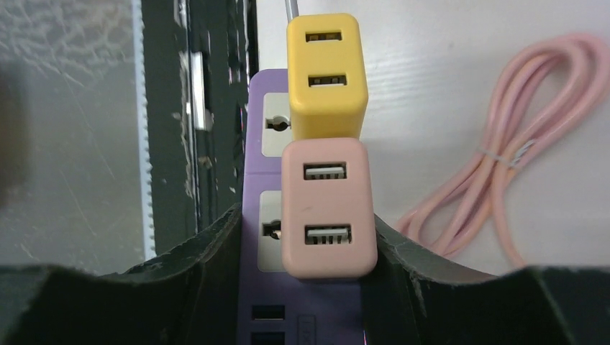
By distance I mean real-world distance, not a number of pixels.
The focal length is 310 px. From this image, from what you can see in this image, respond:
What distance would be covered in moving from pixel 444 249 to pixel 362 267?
0.479ft

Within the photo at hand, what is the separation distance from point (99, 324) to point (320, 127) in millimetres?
78

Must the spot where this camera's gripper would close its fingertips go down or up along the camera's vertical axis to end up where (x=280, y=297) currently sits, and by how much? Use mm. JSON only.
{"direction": "down", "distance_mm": 27}

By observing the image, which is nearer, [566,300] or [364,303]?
[566,300]

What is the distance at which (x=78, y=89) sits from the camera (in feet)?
1.094

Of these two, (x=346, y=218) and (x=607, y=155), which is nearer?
(x=346, y=218)

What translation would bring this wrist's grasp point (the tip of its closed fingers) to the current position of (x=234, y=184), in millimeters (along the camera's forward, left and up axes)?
(126, 60, 7)

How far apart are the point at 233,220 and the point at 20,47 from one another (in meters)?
0.428

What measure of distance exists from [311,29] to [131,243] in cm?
29.8

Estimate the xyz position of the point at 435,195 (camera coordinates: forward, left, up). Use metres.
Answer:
(0.206, -0.088, -0.015)

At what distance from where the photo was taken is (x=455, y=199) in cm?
20.6

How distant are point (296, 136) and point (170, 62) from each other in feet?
0.775

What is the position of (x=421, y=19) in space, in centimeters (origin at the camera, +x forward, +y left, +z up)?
(22.4, -8.6, 11.2)

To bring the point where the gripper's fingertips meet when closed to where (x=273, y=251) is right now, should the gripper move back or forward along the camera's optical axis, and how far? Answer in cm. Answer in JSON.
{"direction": "back", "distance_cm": 3.5}

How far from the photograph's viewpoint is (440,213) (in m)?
0.210

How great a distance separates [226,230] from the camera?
4.14 inches

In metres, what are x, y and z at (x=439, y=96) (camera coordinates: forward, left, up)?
(0.221, -0.097, 0.055)

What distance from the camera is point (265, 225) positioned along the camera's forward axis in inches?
4.69

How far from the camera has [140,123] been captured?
12.05 inches

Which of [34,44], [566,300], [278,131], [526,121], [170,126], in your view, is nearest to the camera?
[566,300]

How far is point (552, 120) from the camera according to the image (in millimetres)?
181

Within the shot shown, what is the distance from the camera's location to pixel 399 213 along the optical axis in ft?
0.759

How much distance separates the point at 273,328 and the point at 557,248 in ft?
0.648

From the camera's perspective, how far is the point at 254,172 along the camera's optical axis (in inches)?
5.07

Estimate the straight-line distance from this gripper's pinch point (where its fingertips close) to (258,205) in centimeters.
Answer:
3.2

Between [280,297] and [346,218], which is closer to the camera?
[346,218]

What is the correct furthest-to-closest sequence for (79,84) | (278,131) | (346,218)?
(79,84) → (278,131) → (346,218)
